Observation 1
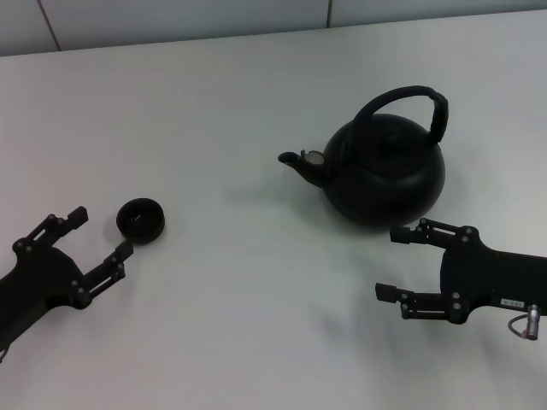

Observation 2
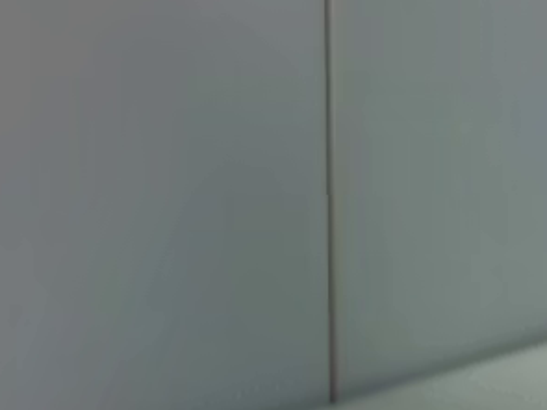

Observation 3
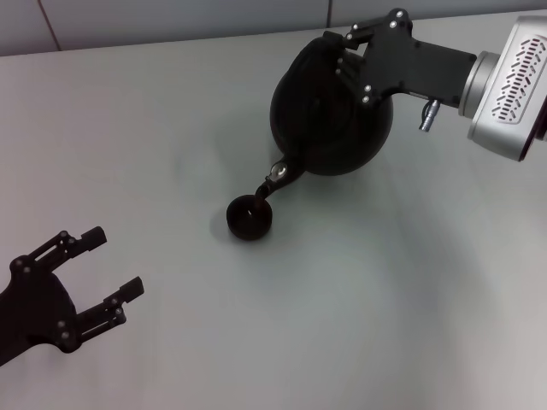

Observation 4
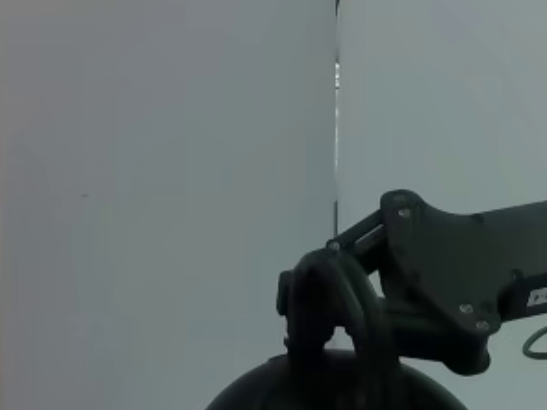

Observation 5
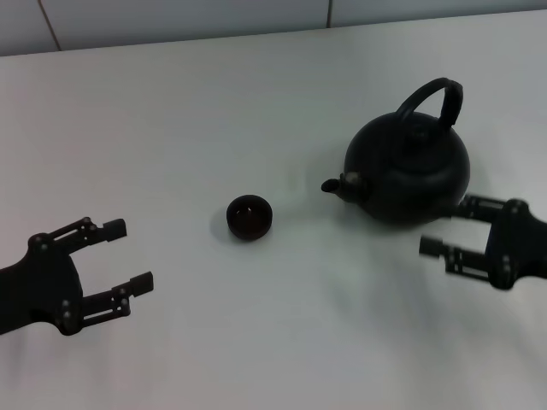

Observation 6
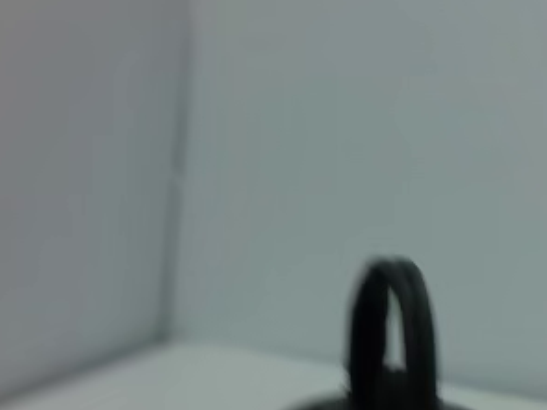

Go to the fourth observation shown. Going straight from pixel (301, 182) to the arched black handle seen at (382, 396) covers 574 millimetres.
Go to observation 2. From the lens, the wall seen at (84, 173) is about 518 millimetres away.
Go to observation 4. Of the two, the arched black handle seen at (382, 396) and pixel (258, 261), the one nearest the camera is the arched black handle seen at (382, 396).
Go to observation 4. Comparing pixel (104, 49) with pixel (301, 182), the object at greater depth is pixel (301, 182).
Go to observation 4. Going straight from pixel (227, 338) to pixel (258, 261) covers 72 millimetres.
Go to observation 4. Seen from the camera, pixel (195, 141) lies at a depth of 797 millimetres.
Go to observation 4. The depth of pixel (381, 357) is 362 millimetres.
